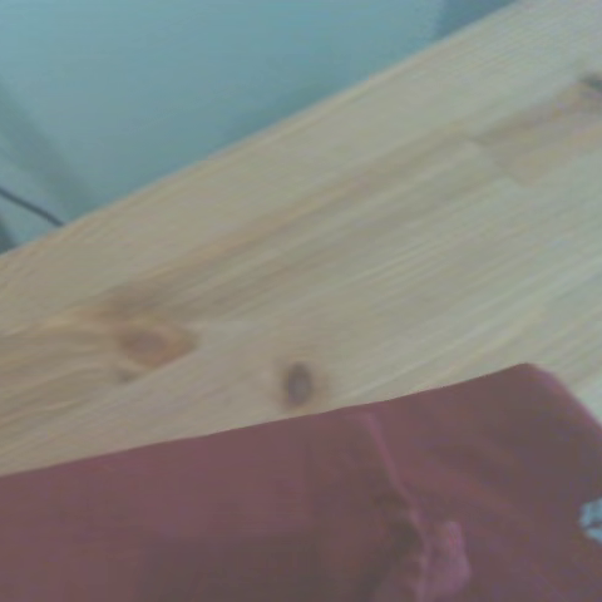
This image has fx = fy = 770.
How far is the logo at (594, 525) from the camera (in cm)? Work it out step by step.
Physical size ≈ 1.2 cm
Edges: (594, 501), (594, 541)
Apparent size = 541 - 501 = 40 px
Depth = focal length * physical size / apparent size = 770 * 1.2 / 40 = 23.1 cm
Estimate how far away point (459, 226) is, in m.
0.295
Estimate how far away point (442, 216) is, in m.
0.298
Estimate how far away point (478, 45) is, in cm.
34.0
